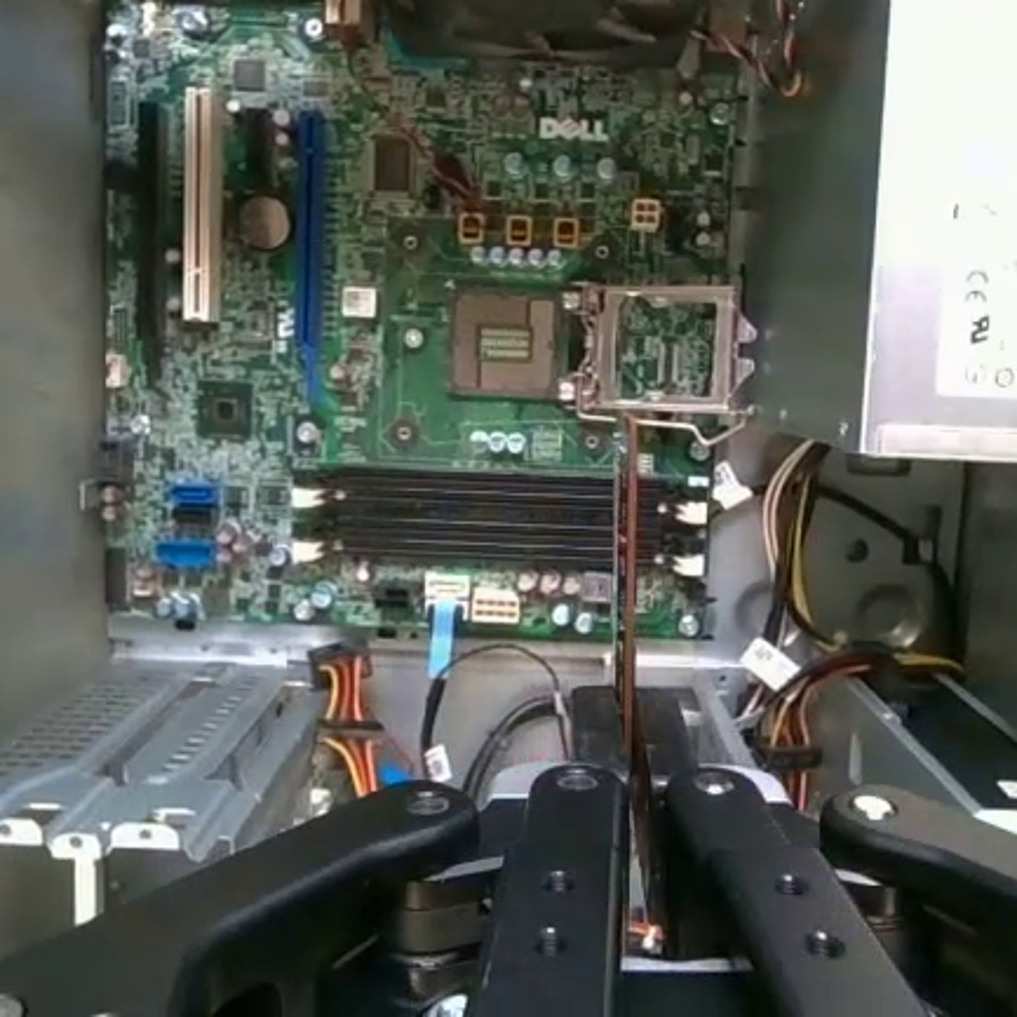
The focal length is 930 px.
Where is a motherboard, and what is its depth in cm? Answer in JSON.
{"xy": [402, 278], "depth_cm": 36.6}
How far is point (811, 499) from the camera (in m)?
0.38
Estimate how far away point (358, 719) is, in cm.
33.3
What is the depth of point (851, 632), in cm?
39.6
